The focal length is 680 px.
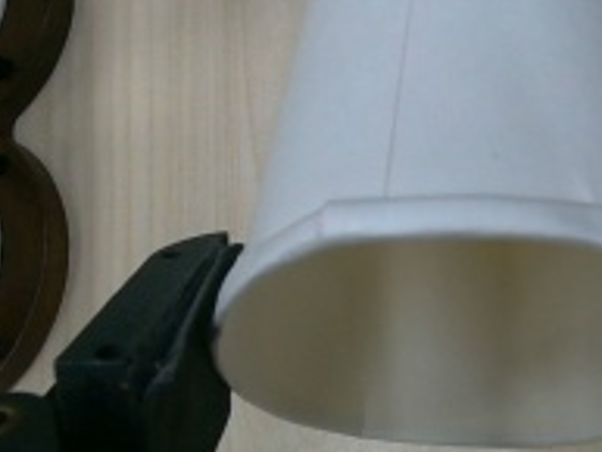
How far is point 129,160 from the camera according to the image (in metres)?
0.245

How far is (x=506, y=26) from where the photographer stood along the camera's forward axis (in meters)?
0.070

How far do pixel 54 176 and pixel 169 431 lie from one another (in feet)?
0.662

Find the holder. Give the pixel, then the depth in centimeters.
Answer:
(32, 213), 24.2 centimeters

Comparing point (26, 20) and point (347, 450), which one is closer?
point (347, 450)

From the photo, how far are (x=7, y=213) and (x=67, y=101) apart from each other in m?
0.047

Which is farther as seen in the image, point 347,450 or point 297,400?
point 347,450

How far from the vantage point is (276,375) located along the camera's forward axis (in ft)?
0.278

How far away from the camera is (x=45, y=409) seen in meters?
0.070

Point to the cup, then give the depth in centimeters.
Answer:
(463, 166), 6.0 centimeters

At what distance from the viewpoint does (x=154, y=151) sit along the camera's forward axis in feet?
0.791

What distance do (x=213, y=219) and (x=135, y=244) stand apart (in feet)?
0.098

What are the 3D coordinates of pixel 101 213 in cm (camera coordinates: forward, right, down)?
(24.4, -6.8, -0.4)

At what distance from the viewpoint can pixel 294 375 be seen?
8.5 centimetres

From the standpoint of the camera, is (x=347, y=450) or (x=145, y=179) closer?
(x=347, y=450)

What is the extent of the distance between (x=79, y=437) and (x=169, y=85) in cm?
19.0

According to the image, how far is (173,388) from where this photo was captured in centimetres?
7.3

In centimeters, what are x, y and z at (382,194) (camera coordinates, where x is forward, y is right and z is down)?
(6.1, 0.7, -0.3)

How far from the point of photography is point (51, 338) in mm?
239
